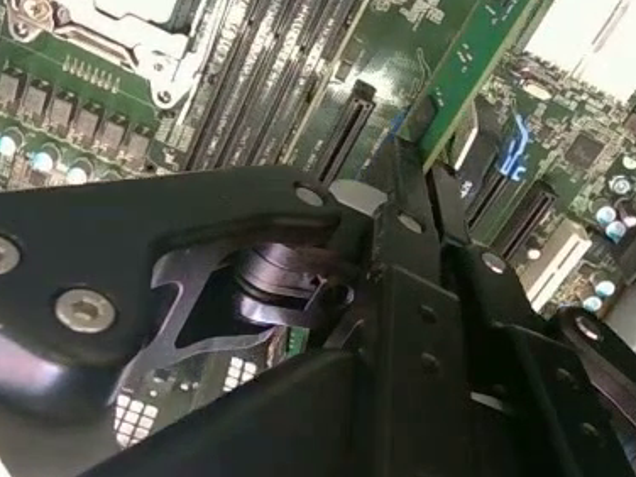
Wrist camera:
Note to self: check how much farther pixel (609, 264) is from the camera than pixel (323, 4). Answer in cm. Number only.
Answer: 4
what is distance between pixel (362, 83) and pixel (71, 26)
Answer in cm. Number only.
Answer: 11
What distance separates pixel (362, 83) from the camera (cm)? Number only.
Answer: 25
Depth estimate for pixel (78, 320), please. Answer in cm. Number only.
Answer: 7
Distance from camera: which is greater, pixel (543, 415) or pixel (4, 141)?
Answer: pixel (4, 141)
From the camera, how far is pixel (71, 26) (cm)? Number only.
Answer: 24
